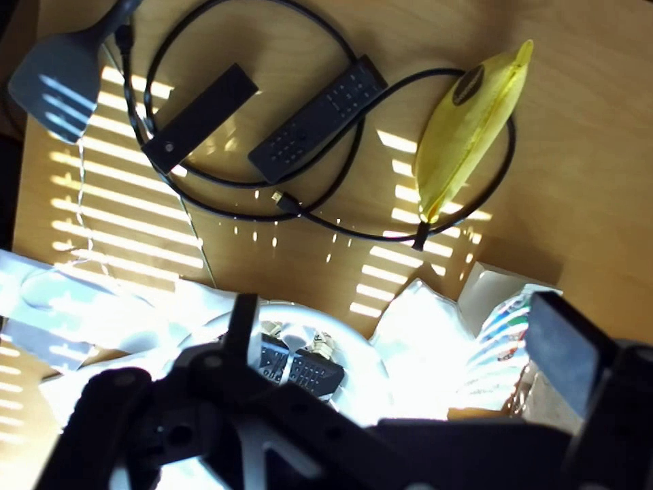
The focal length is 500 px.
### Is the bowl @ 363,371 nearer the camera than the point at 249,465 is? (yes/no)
No.

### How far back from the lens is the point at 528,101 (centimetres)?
62.3 centimetres, roughly.

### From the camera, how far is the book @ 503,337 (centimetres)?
That's 68.1 centimetres.

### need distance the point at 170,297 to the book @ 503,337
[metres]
About 0.447 metres apart.

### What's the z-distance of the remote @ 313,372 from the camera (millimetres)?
I'd say 639 millimetres.

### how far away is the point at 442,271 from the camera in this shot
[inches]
It's about 26.8 inches away.

